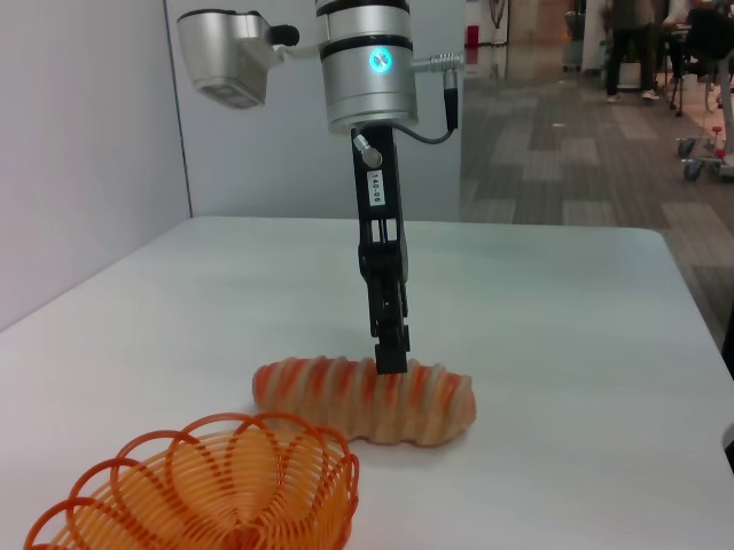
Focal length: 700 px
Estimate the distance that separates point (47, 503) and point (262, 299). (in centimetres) 29.1
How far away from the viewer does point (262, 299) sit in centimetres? 64.6
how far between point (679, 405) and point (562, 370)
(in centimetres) 7.9
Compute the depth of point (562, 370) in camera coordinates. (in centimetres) 50.1
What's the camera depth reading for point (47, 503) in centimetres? 38.6
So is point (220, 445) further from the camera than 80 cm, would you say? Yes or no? no
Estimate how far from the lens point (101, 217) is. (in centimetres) 73.5
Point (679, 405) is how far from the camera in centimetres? 45.3
